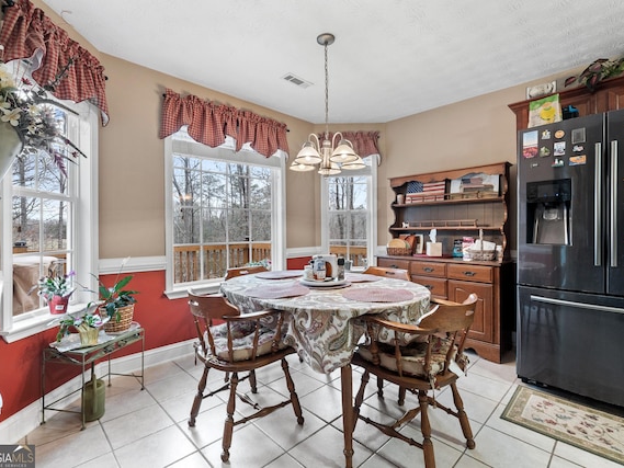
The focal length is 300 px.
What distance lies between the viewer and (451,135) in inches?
140

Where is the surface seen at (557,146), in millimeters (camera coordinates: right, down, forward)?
(1829, -654, 2226)

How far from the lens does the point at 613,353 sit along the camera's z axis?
1991 mm

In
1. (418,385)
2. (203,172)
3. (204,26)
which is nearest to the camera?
(418,385)

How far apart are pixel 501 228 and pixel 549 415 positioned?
5.44 feet

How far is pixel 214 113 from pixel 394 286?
2523 mm

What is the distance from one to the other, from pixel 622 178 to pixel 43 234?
4022mm

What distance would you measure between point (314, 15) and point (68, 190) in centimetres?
228

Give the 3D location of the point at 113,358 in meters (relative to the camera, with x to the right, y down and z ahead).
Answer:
(-1.69, 1.06, 2.60)

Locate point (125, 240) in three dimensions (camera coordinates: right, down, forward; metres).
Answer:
(-1.64, 0.06, 2.69)

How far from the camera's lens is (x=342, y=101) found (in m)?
3.52

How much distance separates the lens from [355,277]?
240 cm

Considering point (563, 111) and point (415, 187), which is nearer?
point (563, 111)

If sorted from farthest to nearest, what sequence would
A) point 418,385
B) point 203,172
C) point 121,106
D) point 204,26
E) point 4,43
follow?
point 203,172 > point 121,106 > point 204,26 > point 4,43 > point 418,385

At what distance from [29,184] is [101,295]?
90 cm

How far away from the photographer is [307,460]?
1.63 meters

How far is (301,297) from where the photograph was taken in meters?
1.79

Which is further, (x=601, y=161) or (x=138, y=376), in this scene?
(x=138, y=376)

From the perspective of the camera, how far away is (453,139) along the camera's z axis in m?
3.55

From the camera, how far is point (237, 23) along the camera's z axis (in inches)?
86.9

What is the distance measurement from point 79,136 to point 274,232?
218 centimetres

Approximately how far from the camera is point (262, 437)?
1.82m

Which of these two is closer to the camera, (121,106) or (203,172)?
(121,106)
